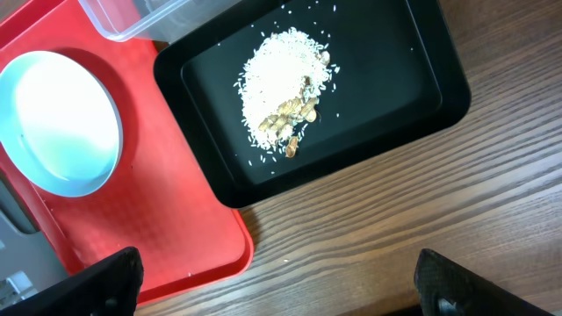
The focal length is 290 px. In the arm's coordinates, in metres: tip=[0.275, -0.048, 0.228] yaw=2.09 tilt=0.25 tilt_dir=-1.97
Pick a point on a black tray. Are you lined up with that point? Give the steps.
Black tray: at (399, 99)
Where the gripper would land: (311, 142)
Gap right in the image: about 0.088 m
Gap up in the image: about 0.048 m
Image right, in the arm's axes = (cos(yaw), sin(yaw)) = (cos(2.09), sin(2.09)) = (-0.496, 0.868)
Image up, in the arm's axes = (-sin(yaw), cos(yaw)) = (-0.868, -0.496)
Move = gap right * image right + gap up * image up = 0.088 * (-0.496, 0.868) + 0.048 * (-0.868, -0.496) = (-0.085, 0.053) m
Goal = tip + move = (0.275, -0.048) + (-0.085, 0.053) = (0.190, 0.005) m
Length of the move = sqrt((-0.085)^2 + 0.053^2) = 0.100 m
Lined up (within 0.02 m)? 0.100 >= 0.02, so no
